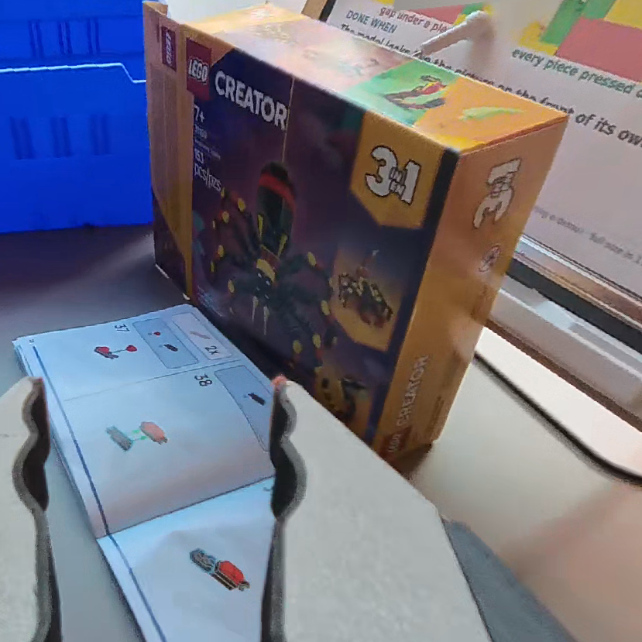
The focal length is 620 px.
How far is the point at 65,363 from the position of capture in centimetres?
28.7

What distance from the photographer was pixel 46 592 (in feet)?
0.223

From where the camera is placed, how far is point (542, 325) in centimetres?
25.6

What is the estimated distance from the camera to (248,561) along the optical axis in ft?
0.729

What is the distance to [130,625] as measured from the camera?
0.200m

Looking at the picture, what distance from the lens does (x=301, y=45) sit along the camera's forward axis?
267 millimetres

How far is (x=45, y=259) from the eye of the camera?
383mm

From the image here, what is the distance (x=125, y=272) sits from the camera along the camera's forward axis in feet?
1.256
